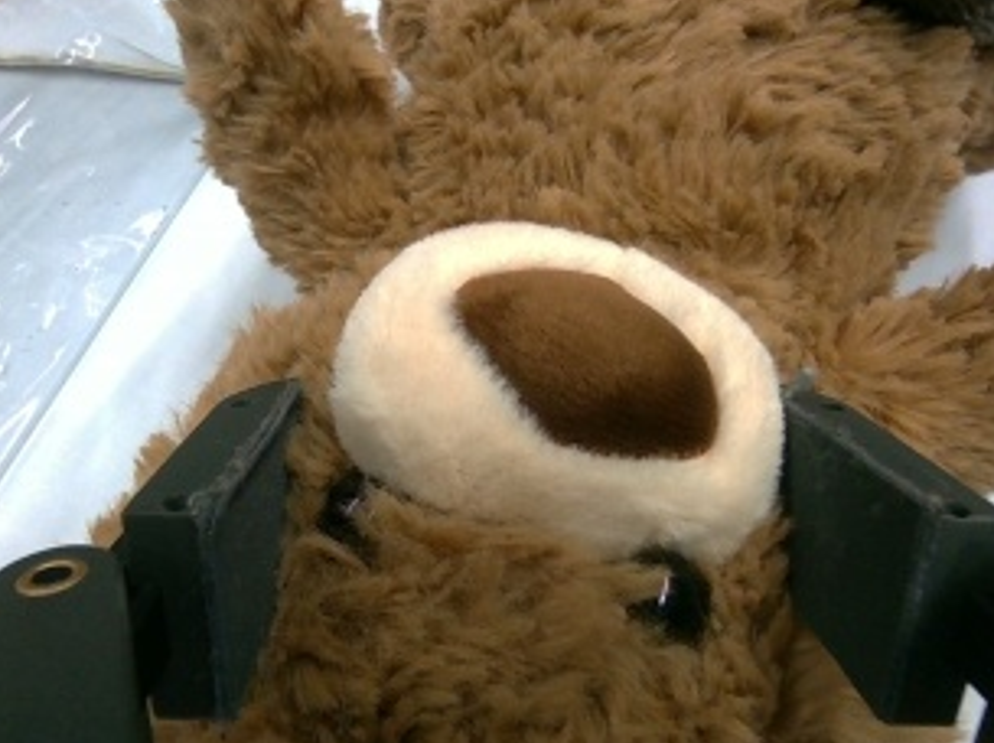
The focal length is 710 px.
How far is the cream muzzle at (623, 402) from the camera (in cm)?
8.9
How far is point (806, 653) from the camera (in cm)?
8.5
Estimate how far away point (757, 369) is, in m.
0.090
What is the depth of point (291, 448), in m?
0.092
